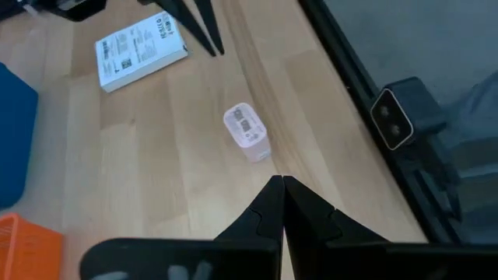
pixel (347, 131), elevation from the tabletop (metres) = 0.00
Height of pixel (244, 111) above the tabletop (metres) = 0.04
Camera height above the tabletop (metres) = 0.24
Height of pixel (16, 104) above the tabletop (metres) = 0.03
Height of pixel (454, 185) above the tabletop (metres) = 0.04
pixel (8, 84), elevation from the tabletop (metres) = 0.04
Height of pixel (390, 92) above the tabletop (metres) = 0.06
